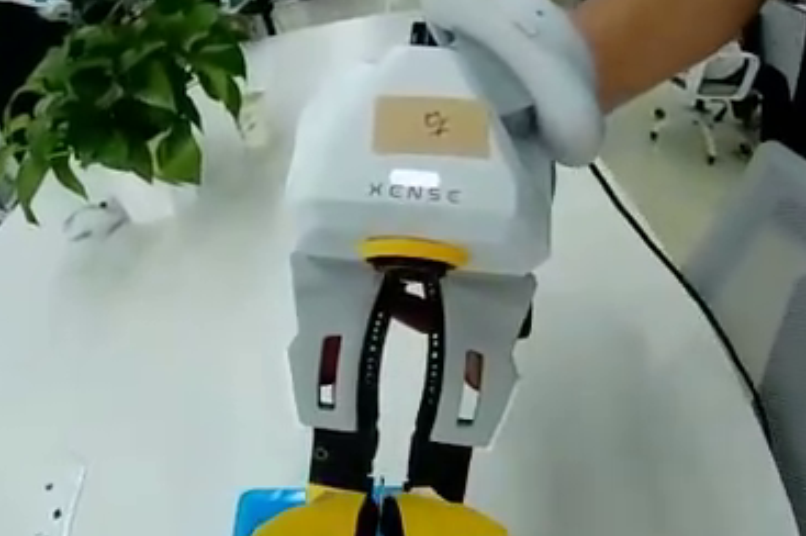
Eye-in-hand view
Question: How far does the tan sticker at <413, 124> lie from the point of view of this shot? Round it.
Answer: 10cm

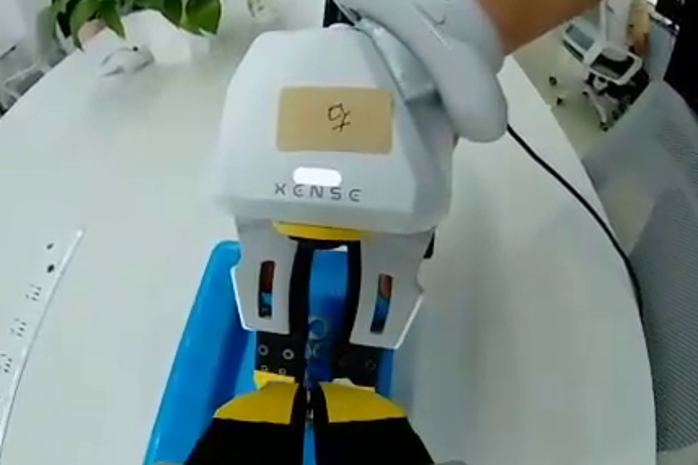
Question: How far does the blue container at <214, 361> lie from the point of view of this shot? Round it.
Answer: 22cm

